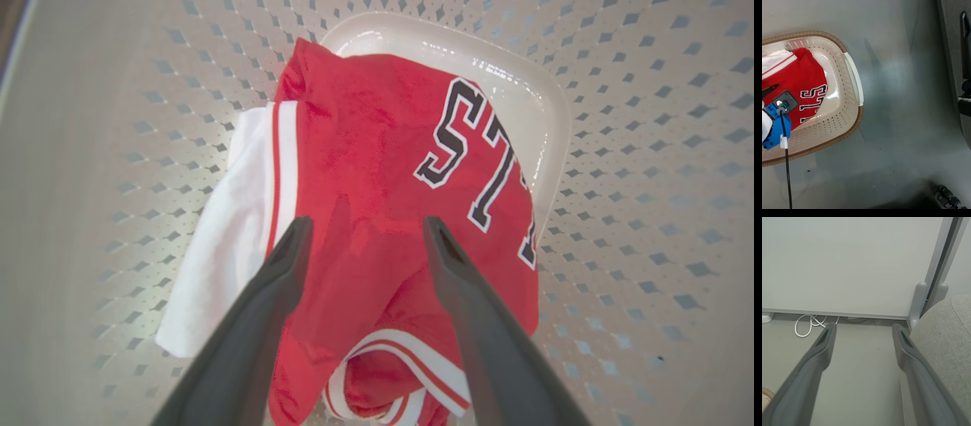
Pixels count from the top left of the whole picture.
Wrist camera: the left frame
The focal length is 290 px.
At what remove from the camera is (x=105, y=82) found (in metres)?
0.10

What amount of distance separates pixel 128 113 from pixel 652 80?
0.22 meters

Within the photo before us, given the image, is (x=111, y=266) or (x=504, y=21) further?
(x=504, y=21)

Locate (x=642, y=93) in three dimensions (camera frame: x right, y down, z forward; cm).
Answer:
(11.9, -4.9, 12.3)

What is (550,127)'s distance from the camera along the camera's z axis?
0.585ft

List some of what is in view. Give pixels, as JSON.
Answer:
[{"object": "jersey", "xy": [377, 196]}]

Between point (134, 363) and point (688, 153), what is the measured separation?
10.22 inches

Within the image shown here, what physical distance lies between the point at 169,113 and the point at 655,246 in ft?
0.70

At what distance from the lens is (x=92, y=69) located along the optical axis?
9.7 centimetres

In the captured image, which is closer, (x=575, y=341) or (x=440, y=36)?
(x=575, y=341)

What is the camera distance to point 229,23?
141 mm

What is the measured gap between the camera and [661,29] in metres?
0.11

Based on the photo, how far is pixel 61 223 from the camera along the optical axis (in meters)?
0.10

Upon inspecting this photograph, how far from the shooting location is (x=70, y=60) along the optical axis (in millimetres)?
89

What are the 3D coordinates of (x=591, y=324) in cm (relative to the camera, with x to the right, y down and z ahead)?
(9.3, 5.2, 12.0)

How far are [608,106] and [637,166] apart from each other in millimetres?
38

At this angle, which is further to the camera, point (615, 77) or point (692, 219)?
point (615, 77)

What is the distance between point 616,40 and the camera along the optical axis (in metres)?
0.13
